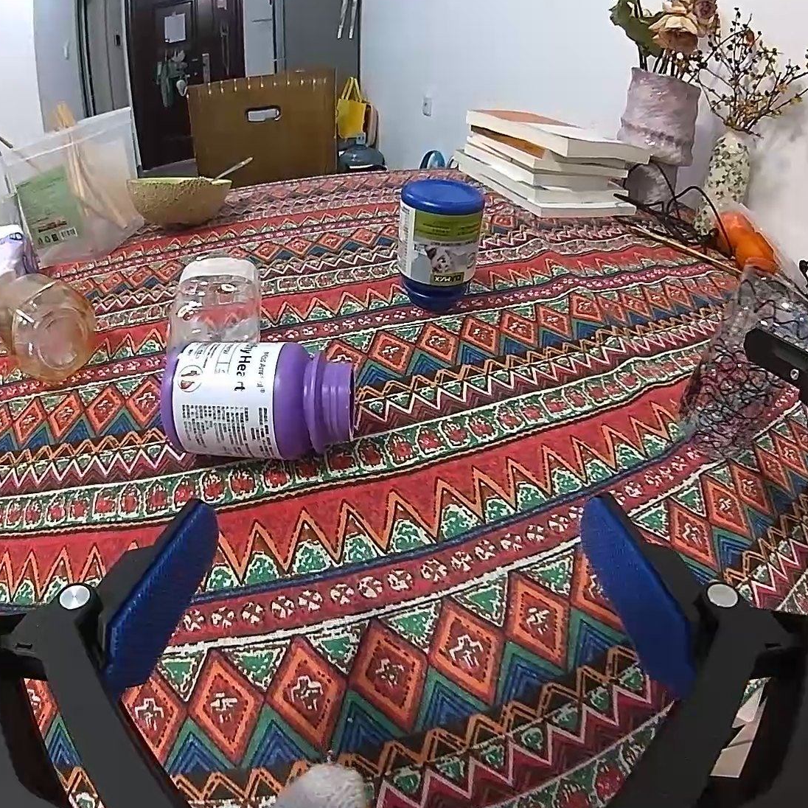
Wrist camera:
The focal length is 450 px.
Q: Is the purple bottle skinnier than 9 centimeters?
A: yes
Q: Which direction in the image, down or up, should the blue-lidded jar be moved toward the purple bottle?
A: down
Q: The blue-lidded jar is the destination. Which way should the purple bottle be pushed: left or right?
A: right
Q: Check this for me: is the blue-lidded jar narrower than 9.5 centimeters?
A: yes
Q: In comparison to the purple bottle, how is the blue-lidded jar placed relative to the camera: farther or closer?
A: farther
